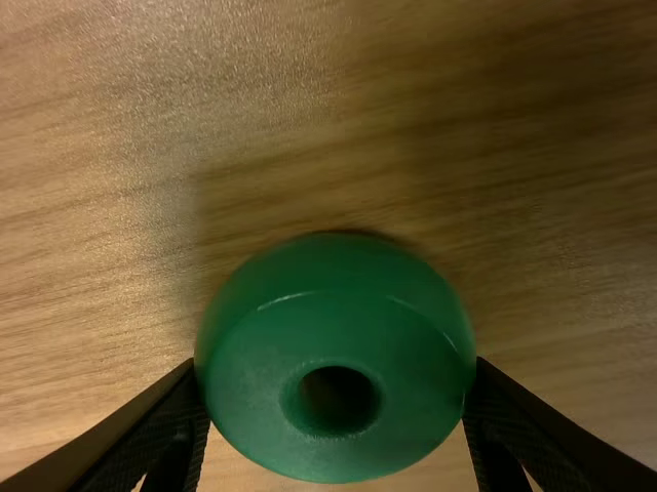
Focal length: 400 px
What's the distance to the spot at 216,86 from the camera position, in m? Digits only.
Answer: 0.071
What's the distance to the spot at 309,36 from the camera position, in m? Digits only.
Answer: 0.068
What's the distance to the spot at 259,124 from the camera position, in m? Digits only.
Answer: 0.074
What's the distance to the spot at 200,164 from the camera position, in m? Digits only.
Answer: 0.078
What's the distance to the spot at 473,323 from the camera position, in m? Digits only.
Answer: 0.095
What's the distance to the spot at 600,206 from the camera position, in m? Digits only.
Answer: 0.082
